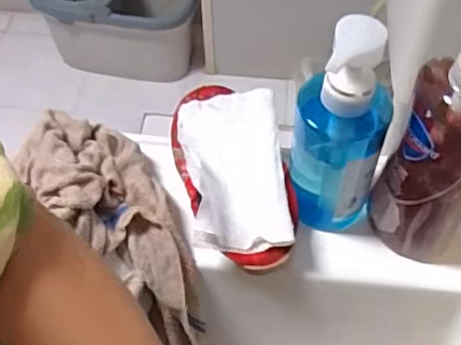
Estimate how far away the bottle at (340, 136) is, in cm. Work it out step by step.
Edge pixels: (353, 14), (330, 232)
Physical size ≈ 16.1 cm
Apparent size = √((353 − 330)² + (232 − 14)²) = 219 px
Focal length ≈ 580 px
Distance from the camera = focal length × physical size / apparent size = 580 × 16.1 / 219 = 42.6 cm
